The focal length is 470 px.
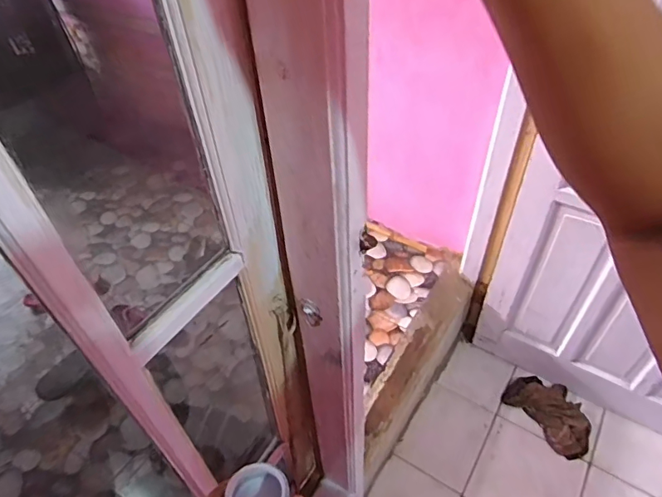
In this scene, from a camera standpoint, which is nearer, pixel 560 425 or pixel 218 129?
pixel 218 129

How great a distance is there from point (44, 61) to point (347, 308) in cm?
222.7

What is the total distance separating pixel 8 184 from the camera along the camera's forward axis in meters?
0.256

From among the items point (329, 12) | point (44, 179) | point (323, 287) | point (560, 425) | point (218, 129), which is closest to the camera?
point (329, 12)

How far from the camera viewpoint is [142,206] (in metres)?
2.016

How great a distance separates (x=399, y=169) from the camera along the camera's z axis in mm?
1694

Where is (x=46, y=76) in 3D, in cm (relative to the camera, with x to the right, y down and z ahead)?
(-128.7, -77.5, 213.0)

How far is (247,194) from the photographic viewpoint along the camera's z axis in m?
0.441

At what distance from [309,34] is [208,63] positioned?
0.076 m

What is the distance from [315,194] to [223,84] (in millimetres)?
122

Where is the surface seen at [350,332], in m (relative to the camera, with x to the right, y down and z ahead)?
(0.024, 0.103, 0.579)

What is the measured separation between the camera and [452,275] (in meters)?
1.633

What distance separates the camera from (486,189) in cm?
145.0

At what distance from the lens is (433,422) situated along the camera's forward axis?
1.601m

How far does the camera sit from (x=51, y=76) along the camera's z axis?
7.022 feet

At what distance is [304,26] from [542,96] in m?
0.159

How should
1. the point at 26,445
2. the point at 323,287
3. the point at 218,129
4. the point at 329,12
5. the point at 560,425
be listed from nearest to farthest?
1. the point at 329,12
2. the point at 218,129
3. the point at 323,287
4. the point at 26,445
5. the point at 560,425

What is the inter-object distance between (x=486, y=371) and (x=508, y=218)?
0.615 meters

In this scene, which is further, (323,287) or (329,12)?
(323,287)

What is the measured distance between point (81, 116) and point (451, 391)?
206.7 centimetres

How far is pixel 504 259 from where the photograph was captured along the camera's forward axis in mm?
1517

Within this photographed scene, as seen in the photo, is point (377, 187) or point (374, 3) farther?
point (377, 187)

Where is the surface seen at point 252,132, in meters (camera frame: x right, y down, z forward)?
(-0.069, -0.101, 0.412)
